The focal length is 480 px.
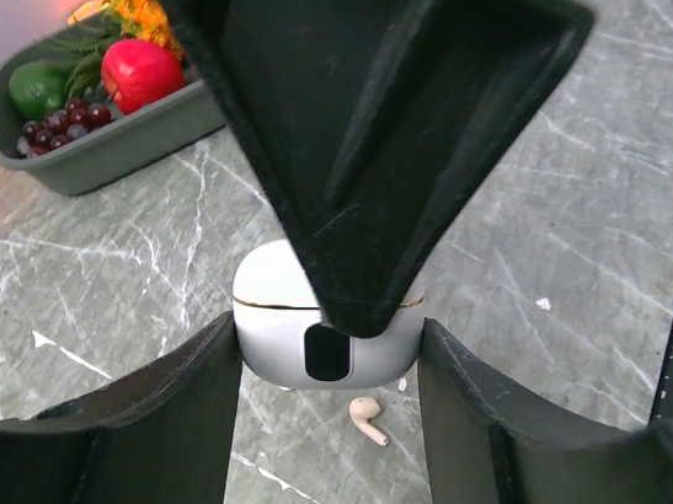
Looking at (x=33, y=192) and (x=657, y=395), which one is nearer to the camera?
(x=657, y=395)

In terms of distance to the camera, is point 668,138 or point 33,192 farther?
point 33,192

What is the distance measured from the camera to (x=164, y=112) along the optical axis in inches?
17.79

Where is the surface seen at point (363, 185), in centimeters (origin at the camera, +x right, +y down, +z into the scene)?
(0.5, -1.3, 9.5)

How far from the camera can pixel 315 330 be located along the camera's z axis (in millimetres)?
126

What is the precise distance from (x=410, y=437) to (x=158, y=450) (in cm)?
22.5

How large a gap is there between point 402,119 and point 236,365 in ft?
0.264

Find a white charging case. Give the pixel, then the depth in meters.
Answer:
(276,323), 0.127 meters

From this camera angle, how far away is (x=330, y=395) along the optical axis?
0.306 meters

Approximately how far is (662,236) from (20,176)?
0.615m

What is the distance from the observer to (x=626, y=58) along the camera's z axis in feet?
1.409

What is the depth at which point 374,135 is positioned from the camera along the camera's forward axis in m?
0.088

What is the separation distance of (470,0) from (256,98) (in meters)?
0.039

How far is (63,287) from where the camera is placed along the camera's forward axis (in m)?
0.422

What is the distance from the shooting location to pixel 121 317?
1.266 ft

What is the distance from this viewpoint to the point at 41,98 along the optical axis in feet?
1.737

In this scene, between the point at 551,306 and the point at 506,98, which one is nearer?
the point at 506,98

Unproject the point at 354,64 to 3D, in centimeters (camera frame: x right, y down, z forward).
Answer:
(0.3, -3.2, 8.4)
